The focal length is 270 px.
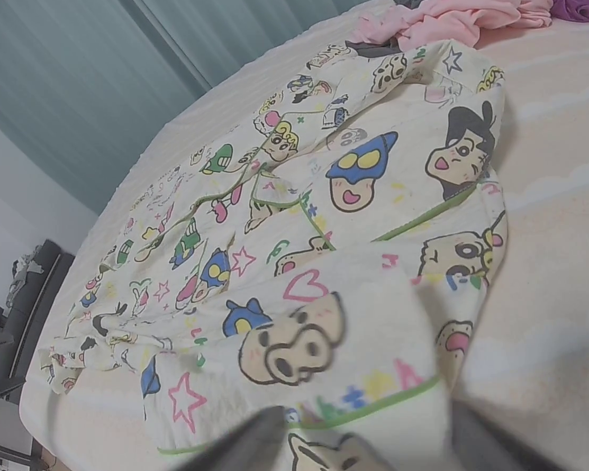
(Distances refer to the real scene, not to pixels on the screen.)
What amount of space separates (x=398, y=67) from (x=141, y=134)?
197.1 cm

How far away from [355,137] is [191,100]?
1678mm

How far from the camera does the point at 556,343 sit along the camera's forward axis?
6.6 cm

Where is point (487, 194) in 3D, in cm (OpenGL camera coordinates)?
(9.7, 2.4, -11.7)

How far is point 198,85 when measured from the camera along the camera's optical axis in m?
1.503

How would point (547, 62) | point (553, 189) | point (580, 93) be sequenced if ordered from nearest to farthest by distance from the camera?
point (553, 189) < point (580, 93) < point (547, 62)

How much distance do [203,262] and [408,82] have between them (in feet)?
0.808

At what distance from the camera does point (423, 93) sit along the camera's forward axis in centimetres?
21.3

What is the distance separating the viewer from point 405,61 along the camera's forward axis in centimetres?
21.0

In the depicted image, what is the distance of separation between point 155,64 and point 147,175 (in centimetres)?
112.8

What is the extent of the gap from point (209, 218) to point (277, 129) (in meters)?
0.111

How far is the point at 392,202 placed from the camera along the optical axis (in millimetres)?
140

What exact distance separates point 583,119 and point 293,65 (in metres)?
0.603

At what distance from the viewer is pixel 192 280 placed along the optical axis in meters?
0.234

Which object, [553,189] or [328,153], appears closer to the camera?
[553,189]

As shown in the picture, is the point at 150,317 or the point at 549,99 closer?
the point at 549,99

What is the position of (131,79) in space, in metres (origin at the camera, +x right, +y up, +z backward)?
(-1.004, 0.929, -1.465)

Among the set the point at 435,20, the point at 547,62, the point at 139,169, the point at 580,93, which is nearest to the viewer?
the point at 580,93

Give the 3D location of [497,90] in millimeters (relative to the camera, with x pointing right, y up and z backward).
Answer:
(122, 97, -132)

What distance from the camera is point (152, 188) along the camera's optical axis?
0.561 meters

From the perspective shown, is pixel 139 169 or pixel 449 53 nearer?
pixel 449 53

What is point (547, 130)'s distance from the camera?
0.123 metres

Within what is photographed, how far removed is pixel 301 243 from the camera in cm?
17.5
